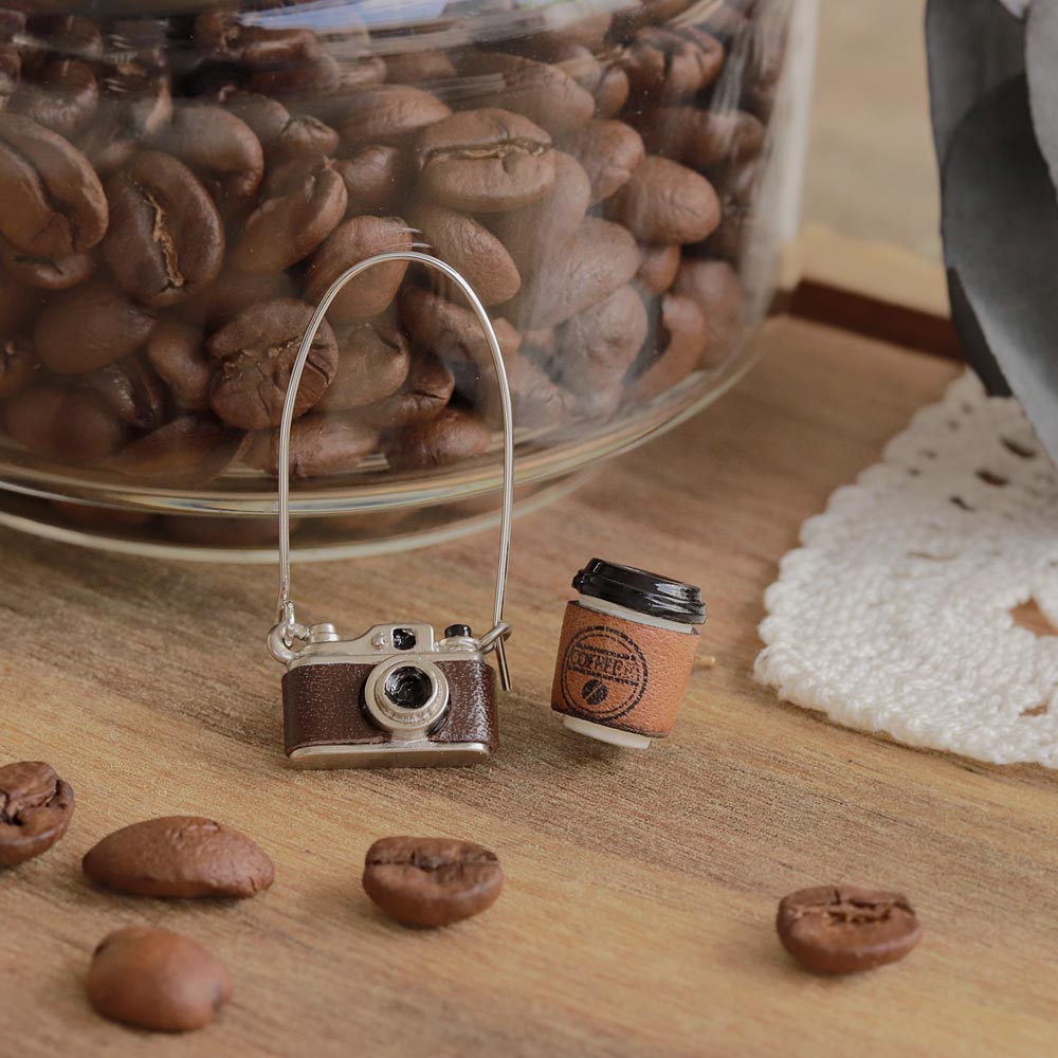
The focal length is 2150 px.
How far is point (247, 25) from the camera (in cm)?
15.0
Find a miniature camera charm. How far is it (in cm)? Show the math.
Pixel: (403, 657)
Edges: (386, 763), (403, 251)
Apparent size = sqrt((403 - 386)^2 + (763 - 251)^2) = 512 px
True size: about 3.6 cm
Depth = focal length * true size / apparent size = 2150 * 3.6 / 512 = 15.1 cm
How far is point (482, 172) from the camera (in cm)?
15.5
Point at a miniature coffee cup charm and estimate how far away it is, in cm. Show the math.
Pixel: (625, 654)
Edges: (606, 741), (642, 569)
Apparent size = sqrt((642 - 606)^2 + (741 - 569)^2) = 176 px
True size: about 1.2 cm
Depth = focal length * true size / apparent size = 2150 * 1.2 / 176 = 14.7 cm
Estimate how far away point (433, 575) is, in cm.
18.0
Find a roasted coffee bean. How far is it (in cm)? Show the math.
Pixel: (179, 860)
Edges: (86, 856), (270, 862)
Apparent size = sqrt((270 - 86)^2 + (862 - 856)^2) = 184 px
True size: about 1.2 cm
Depth = focal length * true size / apparent size = 2150 * 1.2 / 184 = 14.0 cm
